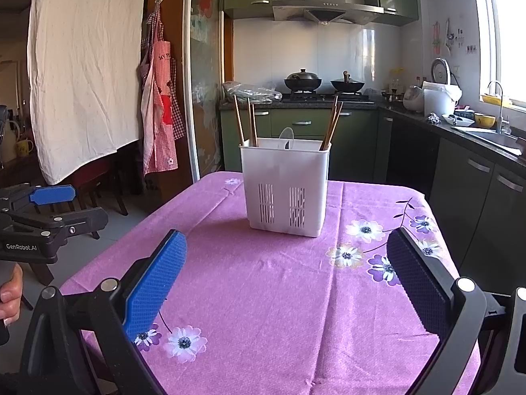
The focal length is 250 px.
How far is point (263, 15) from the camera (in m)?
2.05
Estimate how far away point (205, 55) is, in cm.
158.3
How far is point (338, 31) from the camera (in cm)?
215.8
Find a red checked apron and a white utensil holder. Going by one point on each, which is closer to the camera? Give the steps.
Red checked apron: at (159, 151), depth ≈ 129.4 cm
White utensil holder: at (284, 183), depth ≈ 39.3 cm
Depths: 39.3 < 129.4
Answer: white utensil holder
